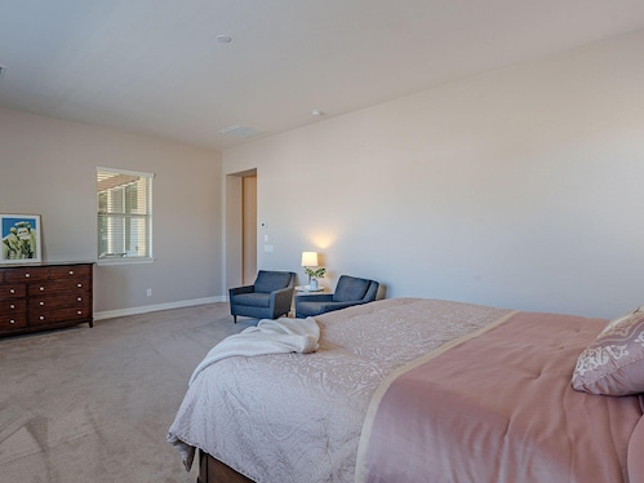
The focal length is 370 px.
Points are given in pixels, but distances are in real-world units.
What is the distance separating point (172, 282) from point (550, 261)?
214 inches

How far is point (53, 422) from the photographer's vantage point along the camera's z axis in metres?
2.38

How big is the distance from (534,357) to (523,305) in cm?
237

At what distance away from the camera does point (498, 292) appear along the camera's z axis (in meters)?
3.98

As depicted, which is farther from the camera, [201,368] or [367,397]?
[201,368]

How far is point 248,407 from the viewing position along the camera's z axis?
1.44m

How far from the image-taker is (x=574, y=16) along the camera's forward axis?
3.04 meters

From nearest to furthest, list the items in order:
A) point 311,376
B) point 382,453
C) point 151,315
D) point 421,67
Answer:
point 382,453
point 311,376
point 421,67
point 151,315

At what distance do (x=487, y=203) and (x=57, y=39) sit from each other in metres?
4.28

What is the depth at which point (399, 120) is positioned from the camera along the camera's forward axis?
184 inches

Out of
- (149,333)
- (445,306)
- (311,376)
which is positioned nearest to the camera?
(311,376)

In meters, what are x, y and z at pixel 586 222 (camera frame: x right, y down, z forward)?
(2.30, -0.16, 3.53)

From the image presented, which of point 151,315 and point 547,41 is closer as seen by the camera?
point 547,41

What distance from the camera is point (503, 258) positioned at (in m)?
3.95

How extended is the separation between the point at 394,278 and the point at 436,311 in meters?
1.94

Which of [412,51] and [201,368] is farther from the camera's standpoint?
[412,51]

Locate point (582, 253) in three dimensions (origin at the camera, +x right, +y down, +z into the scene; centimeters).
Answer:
(229, 11, 356)

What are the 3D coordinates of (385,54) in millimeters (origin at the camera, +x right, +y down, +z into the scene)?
(562, -1706, 3500)

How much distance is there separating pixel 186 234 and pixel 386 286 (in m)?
3.74

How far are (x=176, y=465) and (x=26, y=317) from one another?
11.9 feet

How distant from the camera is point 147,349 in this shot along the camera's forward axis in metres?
4.01

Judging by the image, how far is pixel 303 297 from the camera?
4766 mm

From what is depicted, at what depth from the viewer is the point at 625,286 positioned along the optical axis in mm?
3384
